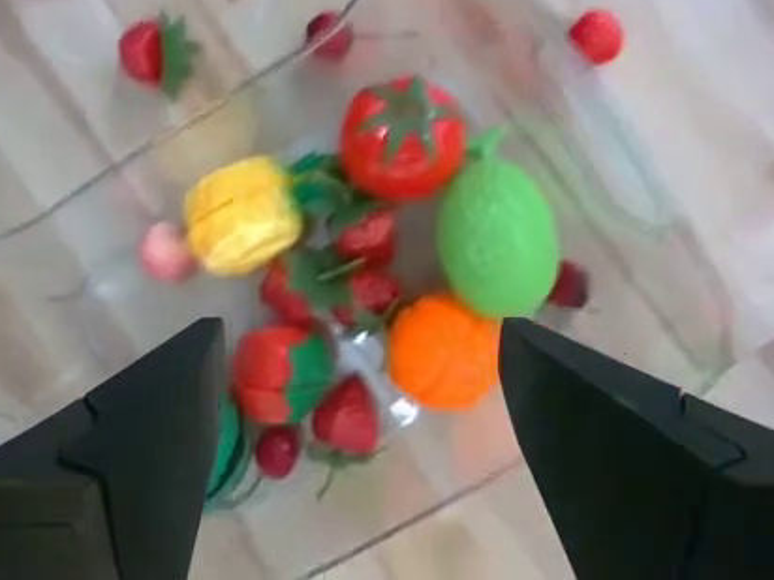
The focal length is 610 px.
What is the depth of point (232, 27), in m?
0.31
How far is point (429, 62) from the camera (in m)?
0.30
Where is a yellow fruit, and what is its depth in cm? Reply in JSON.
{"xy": [239, 214], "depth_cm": 26.6}
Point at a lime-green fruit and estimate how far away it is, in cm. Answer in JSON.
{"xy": [496, 239], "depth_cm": 24.9}
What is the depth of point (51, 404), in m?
0.32
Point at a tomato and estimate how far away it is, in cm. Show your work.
Position in the image: (402, 134)
Endpoints: (339, 137), (466, 137)
Apparent size = 466 - 339 = 127 px
Real size ~ 5.3 cm
Distance from the camera = focal length * real size / apparent size = 610 * 5.3 / 127 = 25.5 cm
